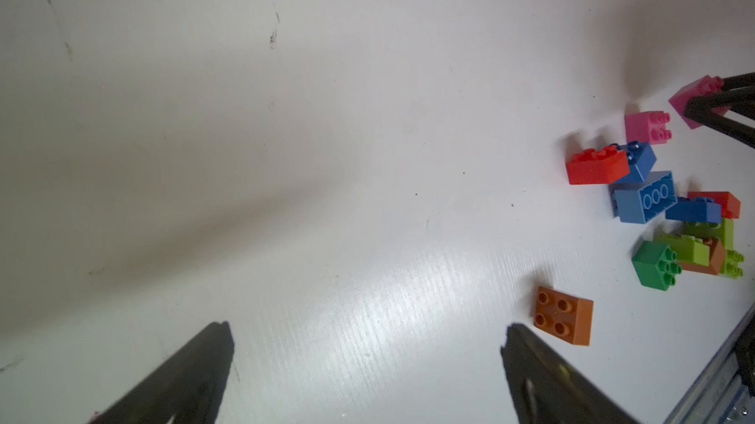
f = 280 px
Suppose the image is a map with north at the top. Is the small red lego brick at <594, 167> north of the orange lego brick at <563, 318>?
yes
Which direction, right or left, would a camera pan that heads toward the orange lego brick at <563, 318>?
right
Of left or right, which half of the picture lacks the orange lego brick at <563, 318>?
left
